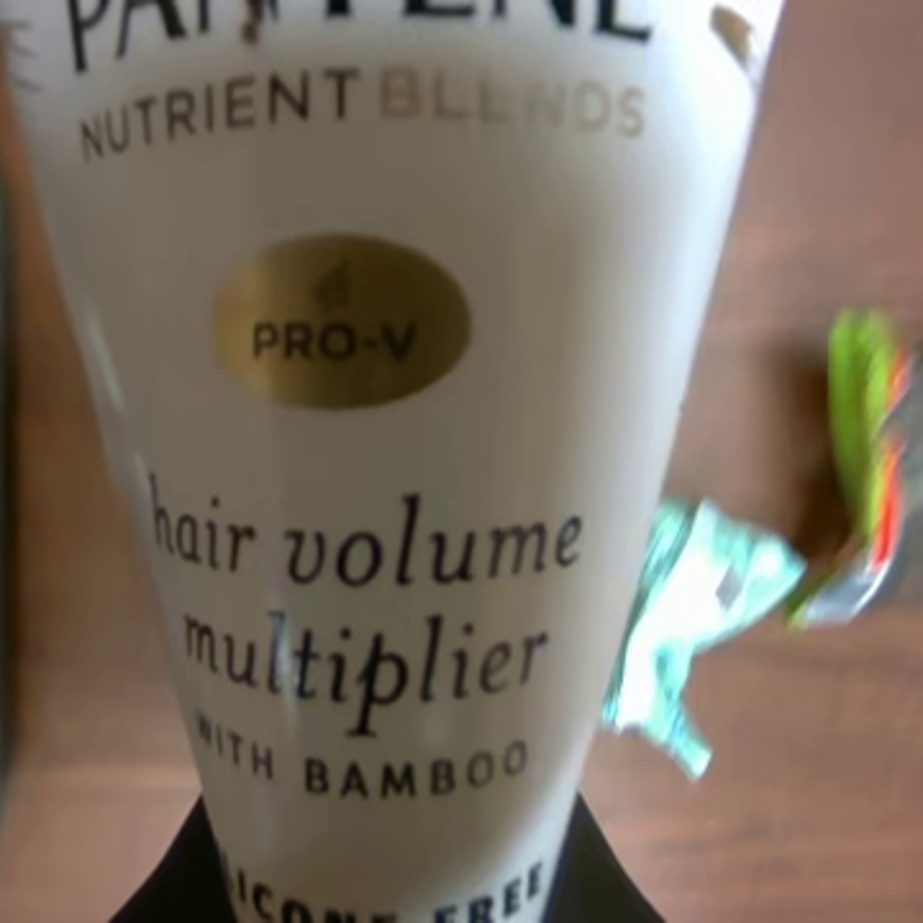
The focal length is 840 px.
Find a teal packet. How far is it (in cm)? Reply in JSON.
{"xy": [721, 573], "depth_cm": 35.3}
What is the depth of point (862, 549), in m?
0.335
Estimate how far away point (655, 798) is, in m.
0.407
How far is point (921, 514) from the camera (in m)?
0.348
